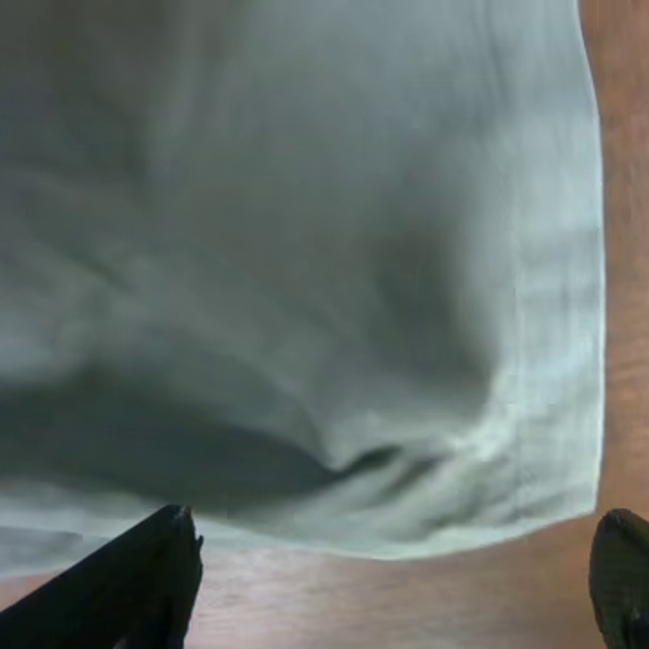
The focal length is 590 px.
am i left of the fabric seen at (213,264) Nope
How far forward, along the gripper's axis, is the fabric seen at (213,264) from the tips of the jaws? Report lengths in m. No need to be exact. Approximately 0.07 m
